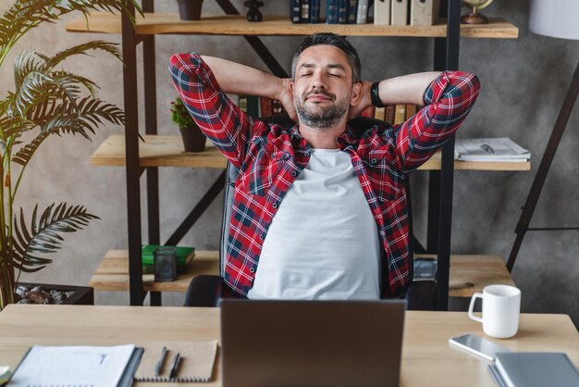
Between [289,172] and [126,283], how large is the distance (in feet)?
3.56

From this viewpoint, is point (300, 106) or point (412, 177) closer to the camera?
point (300, 106)

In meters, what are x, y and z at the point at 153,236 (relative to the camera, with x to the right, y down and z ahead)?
(-0.58, 0.18, 3.47)

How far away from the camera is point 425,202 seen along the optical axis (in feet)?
11.5

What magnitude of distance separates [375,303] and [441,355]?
1.17ft

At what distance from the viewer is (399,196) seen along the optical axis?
2.39m

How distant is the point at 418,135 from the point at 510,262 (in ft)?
3.99

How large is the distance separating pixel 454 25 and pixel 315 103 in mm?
700

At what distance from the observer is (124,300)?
3.73 meters

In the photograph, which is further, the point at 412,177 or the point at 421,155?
the point at 412,177

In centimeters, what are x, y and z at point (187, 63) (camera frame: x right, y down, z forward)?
(-30, -39, 241)

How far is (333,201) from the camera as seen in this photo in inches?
91.7

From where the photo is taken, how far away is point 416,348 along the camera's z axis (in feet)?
5.50

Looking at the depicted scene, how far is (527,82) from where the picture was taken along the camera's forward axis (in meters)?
3.38

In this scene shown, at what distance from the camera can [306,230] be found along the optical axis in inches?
90.0

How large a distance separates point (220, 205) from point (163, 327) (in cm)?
179

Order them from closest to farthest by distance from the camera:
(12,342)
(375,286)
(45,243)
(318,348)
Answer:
1. (318,348)
2. (12,342)
3. (375,286)
4. (45,243)

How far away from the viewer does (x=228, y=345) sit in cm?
140

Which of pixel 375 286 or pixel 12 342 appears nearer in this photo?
pixel 12 342

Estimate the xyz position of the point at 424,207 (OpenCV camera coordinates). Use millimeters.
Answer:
(579, 62, 3504)

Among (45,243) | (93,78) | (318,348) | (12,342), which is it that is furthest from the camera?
(93,78)

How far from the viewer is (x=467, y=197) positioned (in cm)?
353

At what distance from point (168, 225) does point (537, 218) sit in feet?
5.28
